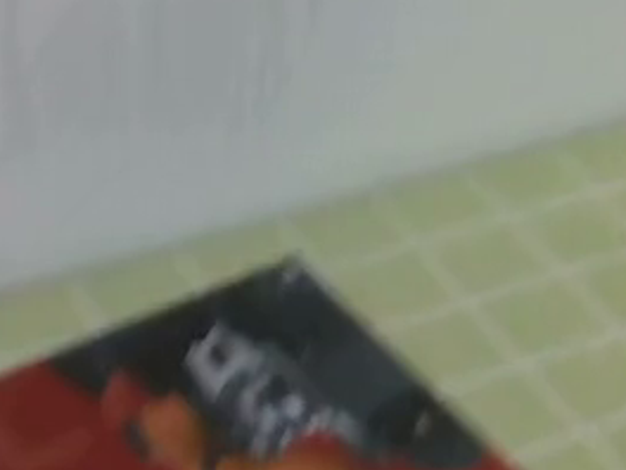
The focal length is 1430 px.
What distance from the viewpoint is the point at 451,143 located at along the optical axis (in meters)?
0.65

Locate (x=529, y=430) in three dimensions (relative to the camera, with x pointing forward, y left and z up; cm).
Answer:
(53.1, -8.0, -7.2)

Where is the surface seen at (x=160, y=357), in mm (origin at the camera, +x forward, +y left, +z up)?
(549, 59, -47)

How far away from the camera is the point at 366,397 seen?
0.54 m

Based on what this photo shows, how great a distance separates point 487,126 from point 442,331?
0.407 ft

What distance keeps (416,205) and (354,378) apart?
0.11 m

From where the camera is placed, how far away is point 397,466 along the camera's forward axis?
0.51m

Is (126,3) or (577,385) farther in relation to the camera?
(577,385)

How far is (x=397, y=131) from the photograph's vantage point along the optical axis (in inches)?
24.72

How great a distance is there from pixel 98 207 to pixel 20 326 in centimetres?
5.7

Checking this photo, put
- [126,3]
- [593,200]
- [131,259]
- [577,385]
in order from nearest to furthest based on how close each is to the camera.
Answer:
[126,3] < [577,385] < [131,259] < [593,200]

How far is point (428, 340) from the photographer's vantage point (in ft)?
1.85

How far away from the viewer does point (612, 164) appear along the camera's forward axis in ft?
2.17

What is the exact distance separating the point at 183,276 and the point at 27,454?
11.0 centimetres

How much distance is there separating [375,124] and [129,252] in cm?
12.0

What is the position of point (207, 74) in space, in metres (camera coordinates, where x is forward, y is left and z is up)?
(0.557, 0.041, 0.063)

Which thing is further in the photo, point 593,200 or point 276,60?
point 593,200

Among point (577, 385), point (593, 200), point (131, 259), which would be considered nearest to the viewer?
point (577, 385)

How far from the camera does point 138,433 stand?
1.702 feet

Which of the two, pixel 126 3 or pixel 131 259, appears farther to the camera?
pixel 131 259

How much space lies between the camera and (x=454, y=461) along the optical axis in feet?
1.70

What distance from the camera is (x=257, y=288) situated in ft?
1.91

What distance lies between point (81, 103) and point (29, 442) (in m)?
0.13
